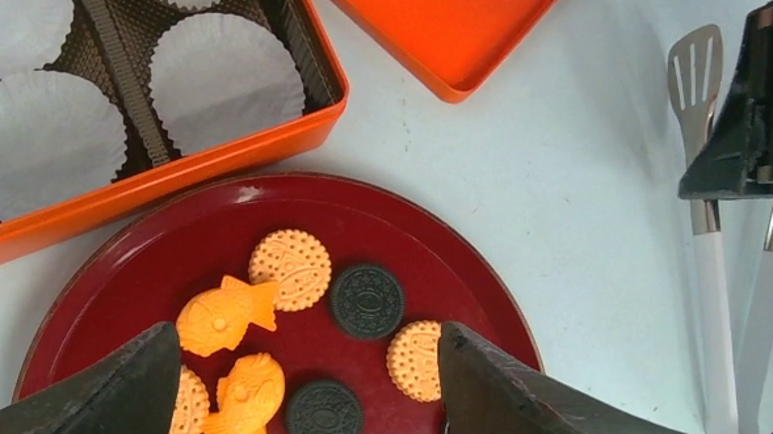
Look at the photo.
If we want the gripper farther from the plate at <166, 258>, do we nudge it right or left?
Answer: Right
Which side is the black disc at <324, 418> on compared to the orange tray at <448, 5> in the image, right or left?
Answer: Left
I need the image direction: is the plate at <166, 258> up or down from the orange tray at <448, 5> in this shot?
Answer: Down
